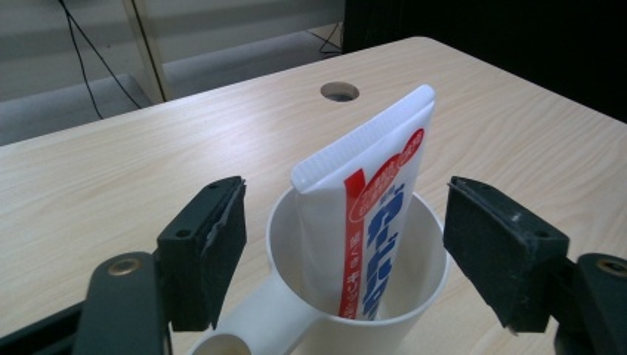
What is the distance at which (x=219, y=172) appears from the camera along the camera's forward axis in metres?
0.290

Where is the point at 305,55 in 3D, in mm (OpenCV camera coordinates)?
(-48, -703, 1842)

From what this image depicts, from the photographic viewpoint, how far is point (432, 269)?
0.454 ft

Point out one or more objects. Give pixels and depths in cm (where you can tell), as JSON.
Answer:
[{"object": "tube", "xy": [365, 222], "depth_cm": 9.5}, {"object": "mug", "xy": [422, 292]}]

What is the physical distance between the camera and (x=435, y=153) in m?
0.323

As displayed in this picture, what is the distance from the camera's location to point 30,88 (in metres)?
1.066

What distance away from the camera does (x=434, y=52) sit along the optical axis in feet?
1.640

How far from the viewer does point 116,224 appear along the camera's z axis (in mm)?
245

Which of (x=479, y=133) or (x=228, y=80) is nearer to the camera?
(x=479, y=133)

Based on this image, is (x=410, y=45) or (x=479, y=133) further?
(x=410, y=45)

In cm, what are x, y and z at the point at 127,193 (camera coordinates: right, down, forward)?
(-15.6, 1.3, 26.8)

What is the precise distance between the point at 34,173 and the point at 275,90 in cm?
25.2

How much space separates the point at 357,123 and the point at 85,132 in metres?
0.282

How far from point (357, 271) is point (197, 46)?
4.851 feet

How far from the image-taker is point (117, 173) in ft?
0.929

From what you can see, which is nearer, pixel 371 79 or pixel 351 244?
pixel 351 244

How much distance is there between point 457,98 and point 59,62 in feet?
4.143

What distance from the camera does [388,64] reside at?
465 mm
